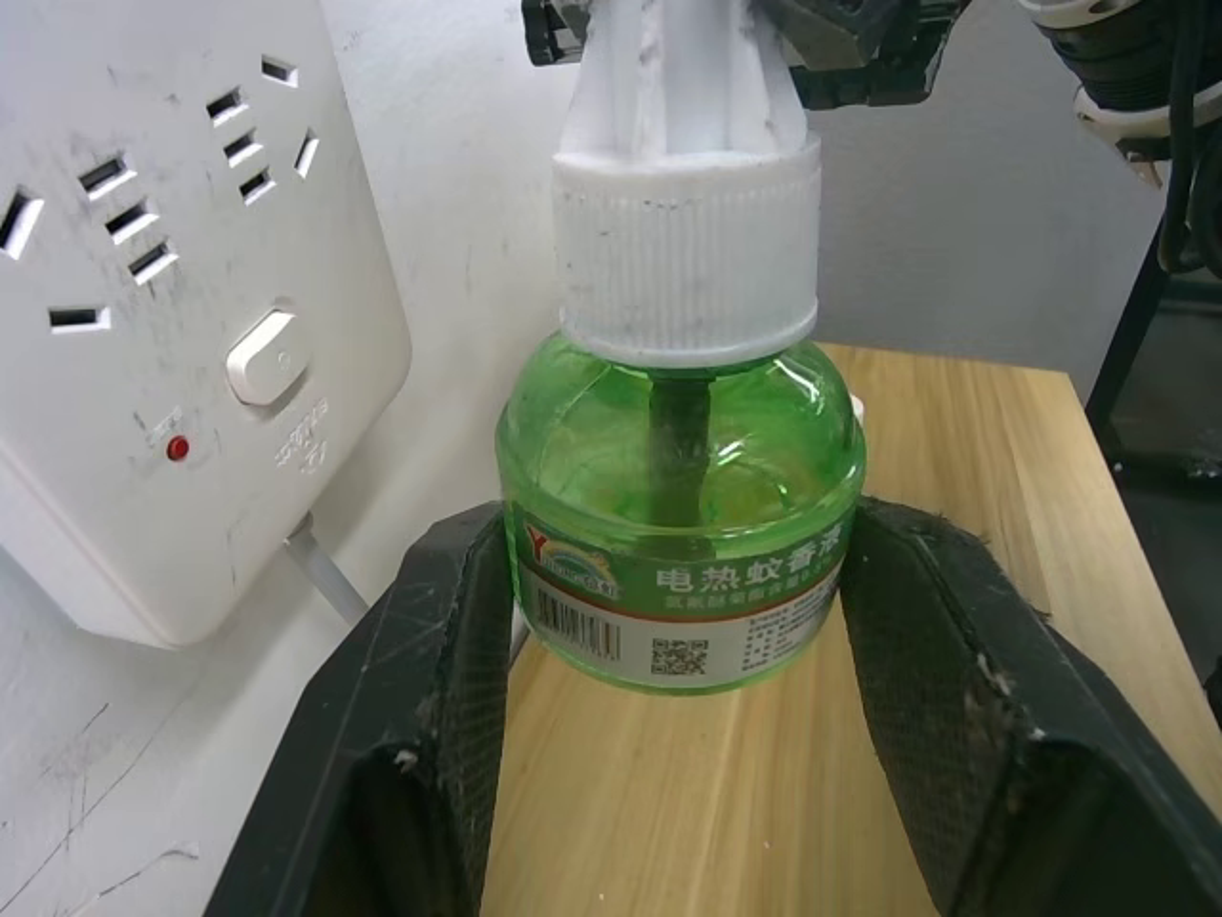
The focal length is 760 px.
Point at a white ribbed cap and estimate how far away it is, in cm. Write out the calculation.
Position in the image: (690, 151)
Edge pixels: (554, 184), (820, 184)
Size in the image = 820 − 554 = 266 px
Physical size ≈ 2.4 cm
Depth = focal length × physical size / size in the image = 760 × 2.4 / 266 = 6.9 cm
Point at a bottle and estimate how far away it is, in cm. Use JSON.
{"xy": [680, 444], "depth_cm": 7.7}
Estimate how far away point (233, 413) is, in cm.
12.9
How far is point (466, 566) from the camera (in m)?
0.076
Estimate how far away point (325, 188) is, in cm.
14.3
